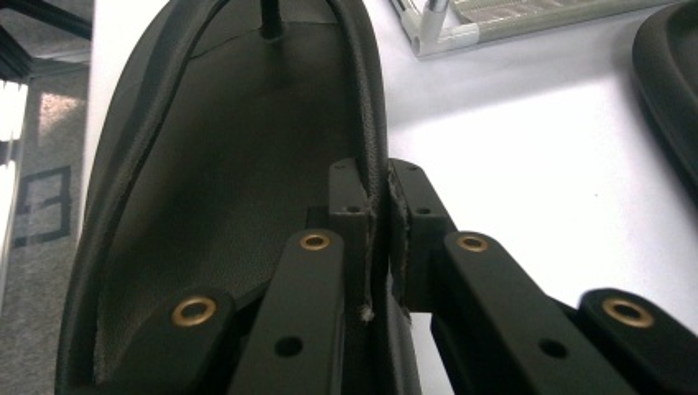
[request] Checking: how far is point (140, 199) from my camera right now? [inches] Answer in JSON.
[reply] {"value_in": 5.8}
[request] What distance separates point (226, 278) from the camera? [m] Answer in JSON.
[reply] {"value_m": 0.131}
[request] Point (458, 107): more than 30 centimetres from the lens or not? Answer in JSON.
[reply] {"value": false}
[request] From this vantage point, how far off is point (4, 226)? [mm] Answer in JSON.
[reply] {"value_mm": 903}
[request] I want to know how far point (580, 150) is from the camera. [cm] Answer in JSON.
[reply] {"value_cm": 17.2}
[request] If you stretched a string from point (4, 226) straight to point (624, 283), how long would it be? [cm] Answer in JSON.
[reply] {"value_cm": 124.7}
